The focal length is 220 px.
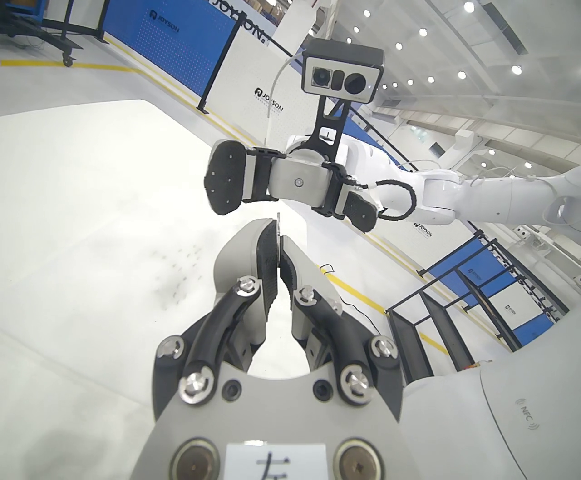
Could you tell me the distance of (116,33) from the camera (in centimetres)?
233.1

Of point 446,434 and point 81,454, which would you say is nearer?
point 81,454

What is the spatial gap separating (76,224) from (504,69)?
7.14 meters

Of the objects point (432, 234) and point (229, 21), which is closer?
point (229, 21)

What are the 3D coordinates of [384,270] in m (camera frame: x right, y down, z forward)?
(1.435, 0.426, 3.033)

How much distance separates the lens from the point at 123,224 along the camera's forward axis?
29.2 cm

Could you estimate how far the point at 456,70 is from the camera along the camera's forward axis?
478.2 cm

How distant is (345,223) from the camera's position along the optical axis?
3.33 metres

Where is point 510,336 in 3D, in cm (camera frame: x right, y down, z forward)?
(150.2, 63.8, 131.0)

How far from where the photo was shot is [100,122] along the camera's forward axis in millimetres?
390

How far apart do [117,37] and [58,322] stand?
3758 millimetres

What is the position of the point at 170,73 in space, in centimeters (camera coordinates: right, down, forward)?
(-135.8, -201.0, 251.4)

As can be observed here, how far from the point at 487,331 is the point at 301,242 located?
6.30 m

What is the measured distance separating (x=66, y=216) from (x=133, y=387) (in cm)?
21.3

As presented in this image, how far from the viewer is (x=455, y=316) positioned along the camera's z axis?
3662mm

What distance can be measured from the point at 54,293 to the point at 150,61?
343.6 cm

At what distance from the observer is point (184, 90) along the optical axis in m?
2.62

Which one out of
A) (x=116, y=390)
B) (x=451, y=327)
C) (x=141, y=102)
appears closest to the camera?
(x=116, y=390)

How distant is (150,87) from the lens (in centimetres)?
236.1

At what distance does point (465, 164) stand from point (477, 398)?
7.62 meters

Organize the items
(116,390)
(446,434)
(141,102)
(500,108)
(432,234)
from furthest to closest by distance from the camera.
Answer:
(500,108)
(432,234)
(141,102)
(446,434)
(116,390)

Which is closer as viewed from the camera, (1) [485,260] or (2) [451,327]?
(2) [451,327]

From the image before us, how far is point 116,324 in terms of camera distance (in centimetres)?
21.5
